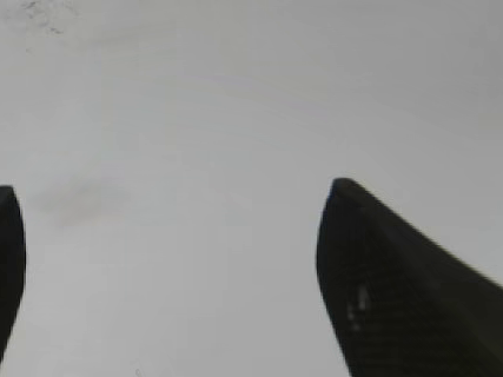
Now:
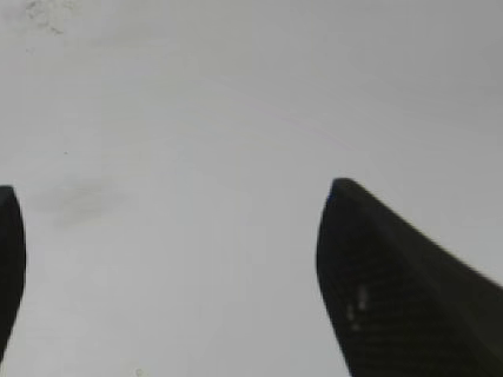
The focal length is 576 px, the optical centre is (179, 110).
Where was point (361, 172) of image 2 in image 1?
[361, 174]
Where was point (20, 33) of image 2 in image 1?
[20, 33]
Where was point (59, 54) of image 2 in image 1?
[59, 54]
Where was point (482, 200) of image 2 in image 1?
[481, 201]
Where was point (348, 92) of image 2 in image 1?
[347, 92]
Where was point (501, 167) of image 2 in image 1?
[500, 168]
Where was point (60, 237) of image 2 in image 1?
[60, 237]
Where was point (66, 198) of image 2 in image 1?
[66, 198]
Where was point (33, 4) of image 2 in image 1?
[33, 4]
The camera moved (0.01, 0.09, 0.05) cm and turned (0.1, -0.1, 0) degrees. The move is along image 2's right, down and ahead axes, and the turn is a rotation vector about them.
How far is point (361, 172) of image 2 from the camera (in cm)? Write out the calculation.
Same point in image 1: (361, 174)
Lens distortion: small
Without the rotation = (361, 174) rotated by (-0.1, 0.1, 0) degrees = (362, 175)
Disparity in y = 175 - 172 = 3 px, too small to triangulate
Depth by eye ≈ 37.9 cm
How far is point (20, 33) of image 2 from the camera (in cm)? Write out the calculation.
Same point in image 1: (20, 33)
Lens distortion: small
Without the rotation = (20, 33) rotated by (-0.1, 0.1, 0) degrees = (21, 34)
Disparity in x = 21 - 20 = 1 px, too small to triangulate
Depth by eye ≈ 47.3 cm
